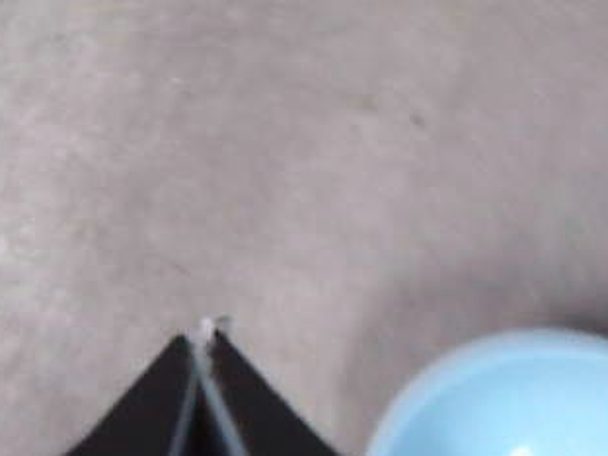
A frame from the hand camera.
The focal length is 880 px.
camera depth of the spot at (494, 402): 309 mm
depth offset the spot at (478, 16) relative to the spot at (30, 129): -77 mm
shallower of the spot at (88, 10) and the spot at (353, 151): the spot at (353, 151)
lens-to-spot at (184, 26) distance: 445 mm
